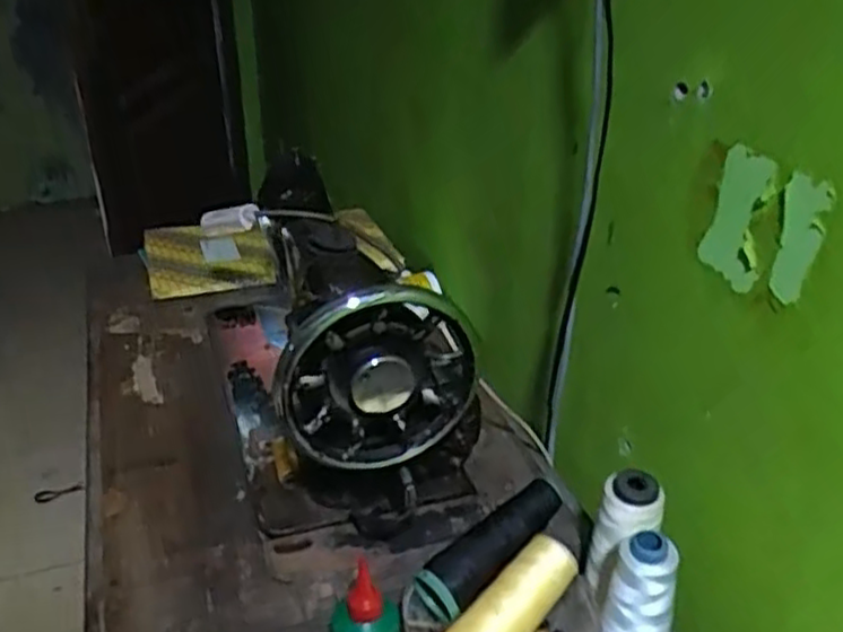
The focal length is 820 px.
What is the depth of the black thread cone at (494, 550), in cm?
55.0
